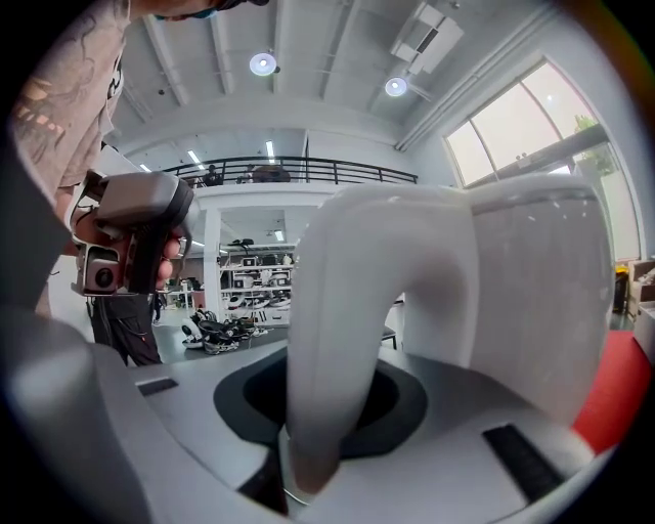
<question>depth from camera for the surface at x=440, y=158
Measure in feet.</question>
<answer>9</answer>
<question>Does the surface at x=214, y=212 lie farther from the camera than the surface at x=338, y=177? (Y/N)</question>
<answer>N.</answer>
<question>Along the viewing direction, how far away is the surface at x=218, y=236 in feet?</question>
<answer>7</answer>
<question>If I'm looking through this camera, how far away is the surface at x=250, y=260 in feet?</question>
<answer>8</answer>
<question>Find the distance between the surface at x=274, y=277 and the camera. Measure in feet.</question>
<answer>9</answer>
